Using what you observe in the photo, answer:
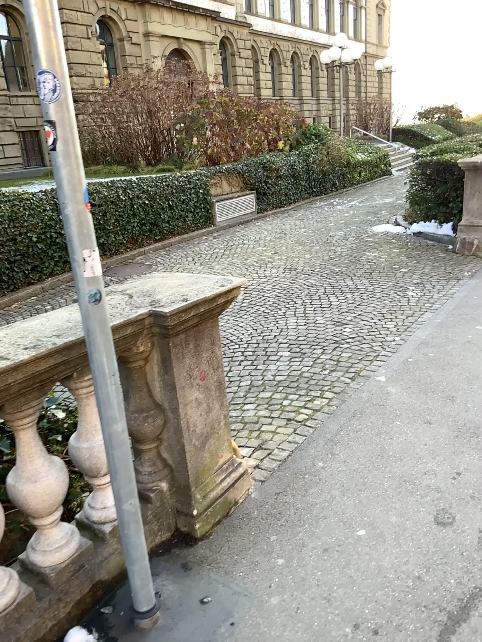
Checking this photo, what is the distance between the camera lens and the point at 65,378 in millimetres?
1759

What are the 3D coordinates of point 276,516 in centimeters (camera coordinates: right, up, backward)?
(16, -91, -240)

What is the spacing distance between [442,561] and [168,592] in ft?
3.53

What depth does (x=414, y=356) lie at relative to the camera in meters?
4.17

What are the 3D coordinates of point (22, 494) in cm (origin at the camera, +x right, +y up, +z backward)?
(-71, -59, -174)

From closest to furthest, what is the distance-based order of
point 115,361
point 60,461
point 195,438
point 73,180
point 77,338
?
point 73,180 < point 77,338 < point 60,461 < point 115,361 < point 195,438

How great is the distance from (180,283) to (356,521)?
4.25 feet

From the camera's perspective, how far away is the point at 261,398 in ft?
12.0

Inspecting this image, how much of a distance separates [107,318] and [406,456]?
1.84 metres

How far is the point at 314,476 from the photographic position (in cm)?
268

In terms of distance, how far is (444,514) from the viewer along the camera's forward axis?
237cm

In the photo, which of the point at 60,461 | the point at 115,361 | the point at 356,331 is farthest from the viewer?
the point at 356,331

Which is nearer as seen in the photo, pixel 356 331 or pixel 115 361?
pixel 115 361

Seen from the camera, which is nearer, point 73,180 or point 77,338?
point 73,180

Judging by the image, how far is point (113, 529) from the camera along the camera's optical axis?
2.01m

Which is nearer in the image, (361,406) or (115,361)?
(115,361)

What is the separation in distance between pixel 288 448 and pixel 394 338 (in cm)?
195

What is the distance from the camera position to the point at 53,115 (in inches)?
50.5

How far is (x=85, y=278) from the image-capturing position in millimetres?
1452

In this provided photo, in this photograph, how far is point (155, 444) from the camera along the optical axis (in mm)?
2172

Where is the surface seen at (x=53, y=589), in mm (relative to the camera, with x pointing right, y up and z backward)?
(-636, -936, -1807)

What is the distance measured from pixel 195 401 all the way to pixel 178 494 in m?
0.41

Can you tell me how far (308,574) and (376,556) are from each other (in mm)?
296
